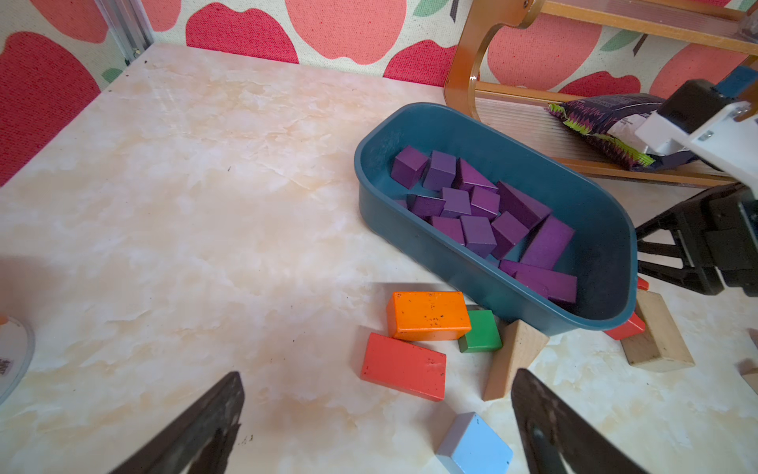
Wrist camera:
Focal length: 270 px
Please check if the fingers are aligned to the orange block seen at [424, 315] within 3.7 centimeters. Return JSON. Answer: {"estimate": false}
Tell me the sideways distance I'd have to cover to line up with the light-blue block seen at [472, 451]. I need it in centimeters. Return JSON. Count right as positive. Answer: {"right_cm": 5.9}
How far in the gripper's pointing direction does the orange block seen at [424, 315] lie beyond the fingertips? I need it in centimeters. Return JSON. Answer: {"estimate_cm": 9.2}
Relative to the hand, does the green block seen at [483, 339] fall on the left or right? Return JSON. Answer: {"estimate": "right"}
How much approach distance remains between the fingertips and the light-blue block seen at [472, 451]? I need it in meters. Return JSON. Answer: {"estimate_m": 0.024}
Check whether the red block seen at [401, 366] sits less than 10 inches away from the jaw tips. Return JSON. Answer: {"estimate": true}
